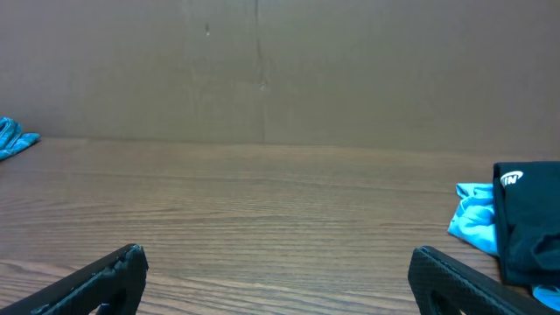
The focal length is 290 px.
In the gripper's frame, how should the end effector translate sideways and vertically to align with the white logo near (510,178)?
right 29.0 cm and down 9.9 cm
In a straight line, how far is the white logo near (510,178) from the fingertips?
~38.9 cm
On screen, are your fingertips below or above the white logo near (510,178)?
below
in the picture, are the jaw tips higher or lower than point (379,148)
lower
